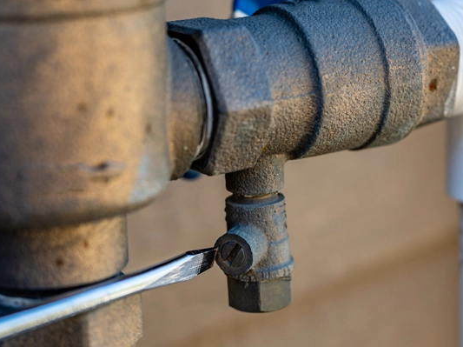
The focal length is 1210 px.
Is the separation between the hex nut @ <230, 91> and the camera under 6 inches? Yes or no?
Answer:
No.
Camera distance of pixel <134, 12>?
Answer:
12.7 inches.
How far does pixel <122, 36> lie from the point of view of this shot?
Answer:
12.6 inches.
